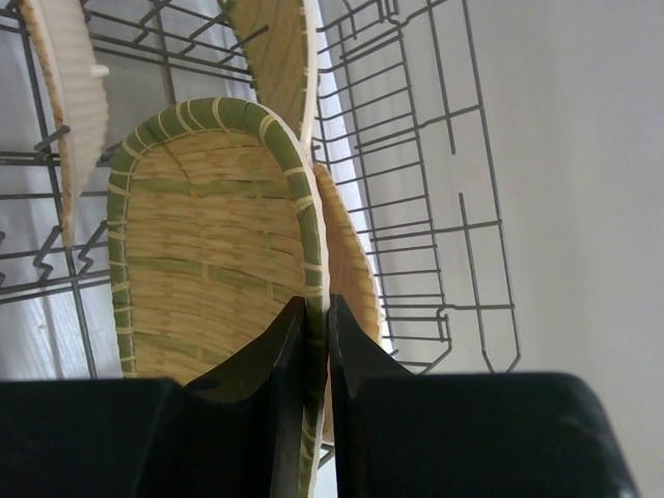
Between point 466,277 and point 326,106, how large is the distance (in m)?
0.320

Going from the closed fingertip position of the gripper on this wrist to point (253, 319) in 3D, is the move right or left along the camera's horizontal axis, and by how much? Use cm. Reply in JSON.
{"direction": "left", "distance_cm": 3.3}

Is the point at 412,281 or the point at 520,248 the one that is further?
the point at 412,281

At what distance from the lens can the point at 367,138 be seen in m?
0.619

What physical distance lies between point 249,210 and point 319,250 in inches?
2.61

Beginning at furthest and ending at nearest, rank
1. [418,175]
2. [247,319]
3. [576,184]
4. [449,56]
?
1. [418,175]
2. [449,56]
3. [576,184]
4. [247,319]

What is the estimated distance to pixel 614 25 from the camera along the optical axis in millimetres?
442

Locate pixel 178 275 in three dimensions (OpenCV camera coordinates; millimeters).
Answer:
(-83, 13, 220)

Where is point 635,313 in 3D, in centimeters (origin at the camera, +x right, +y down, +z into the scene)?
(36.8, 7.5, 49.4)

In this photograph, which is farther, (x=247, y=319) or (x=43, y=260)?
(x=43, y=260)

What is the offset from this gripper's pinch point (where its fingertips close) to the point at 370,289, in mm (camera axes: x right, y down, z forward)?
(27, 3, 97)

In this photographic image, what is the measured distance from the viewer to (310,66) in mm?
241

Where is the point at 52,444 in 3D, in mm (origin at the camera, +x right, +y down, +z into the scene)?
(-22, 15, 31)

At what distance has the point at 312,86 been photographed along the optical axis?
242mm

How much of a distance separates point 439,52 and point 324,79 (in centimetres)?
16.1

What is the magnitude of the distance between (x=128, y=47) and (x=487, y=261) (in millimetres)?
502

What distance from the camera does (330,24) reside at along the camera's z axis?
1.684ft

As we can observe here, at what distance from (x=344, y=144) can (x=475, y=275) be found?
268 mm

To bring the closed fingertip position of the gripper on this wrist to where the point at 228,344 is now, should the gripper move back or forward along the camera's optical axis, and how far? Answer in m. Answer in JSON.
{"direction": "forward", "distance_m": 0.061}

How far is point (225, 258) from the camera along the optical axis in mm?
203

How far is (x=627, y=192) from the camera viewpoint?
471mm

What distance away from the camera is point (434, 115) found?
577mm

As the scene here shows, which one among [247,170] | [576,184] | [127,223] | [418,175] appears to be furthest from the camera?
[418,175]

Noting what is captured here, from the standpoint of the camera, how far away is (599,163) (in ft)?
1.573

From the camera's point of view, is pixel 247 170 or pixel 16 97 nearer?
pixel 247 170

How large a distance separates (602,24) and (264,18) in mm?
372

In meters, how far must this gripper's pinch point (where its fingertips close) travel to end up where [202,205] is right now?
0.090
